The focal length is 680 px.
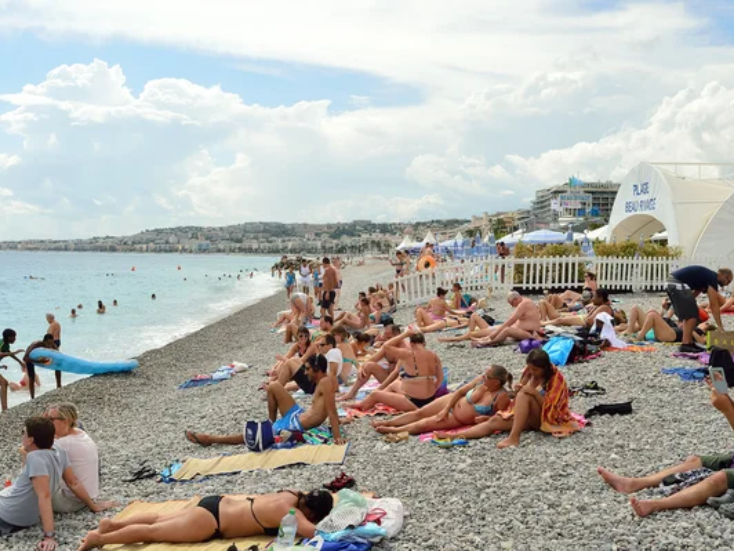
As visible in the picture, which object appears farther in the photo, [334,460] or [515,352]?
[515,352]

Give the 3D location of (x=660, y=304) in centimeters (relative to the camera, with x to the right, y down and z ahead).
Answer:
(634, 63, 1491)

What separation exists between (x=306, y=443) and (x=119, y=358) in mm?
13609

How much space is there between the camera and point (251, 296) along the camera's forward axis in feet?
147

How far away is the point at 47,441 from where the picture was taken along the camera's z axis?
5062 mm

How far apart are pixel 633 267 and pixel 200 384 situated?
11.6 meters

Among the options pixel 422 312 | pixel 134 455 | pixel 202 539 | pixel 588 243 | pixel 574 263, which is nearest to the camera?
pixel 202 539

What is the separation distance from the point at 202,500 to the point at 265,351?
1090 centimetres

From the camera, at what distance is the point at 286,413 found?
718 centimetres

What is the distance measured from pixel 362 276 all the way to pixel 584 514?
4788 cm

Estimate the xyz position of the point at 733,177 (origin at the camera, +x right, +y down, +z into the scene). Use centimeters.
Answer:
(1396, -373, 2636)

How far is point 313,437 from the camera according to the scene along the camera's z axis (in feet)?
22.0

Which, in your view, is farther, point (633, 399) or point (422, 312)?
point (422, 312)

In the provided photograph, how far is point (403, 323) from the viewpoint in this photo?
15.4 m

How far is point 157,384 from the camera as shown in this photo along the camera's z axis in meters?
12.8

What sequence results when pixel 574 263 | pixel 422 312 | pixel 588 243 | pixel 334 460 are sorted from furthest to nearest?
1. pixel 588 243
2. pixel 574 263
3. pixel 422 312
4. pixel 334 460

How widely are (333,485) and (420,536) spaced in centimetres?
108

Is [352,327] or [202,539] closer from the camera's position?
[202,539]

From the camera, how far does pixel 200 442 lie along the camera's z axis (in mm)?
7361

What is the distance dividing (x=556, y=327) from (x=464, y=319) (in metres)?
2.75

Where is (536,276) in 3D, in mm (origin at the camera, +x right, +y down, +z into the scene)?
(4373, 38, 17757)

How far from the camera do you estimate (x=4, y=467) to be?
791cm

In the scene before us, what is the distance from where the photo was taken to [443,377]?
784cm
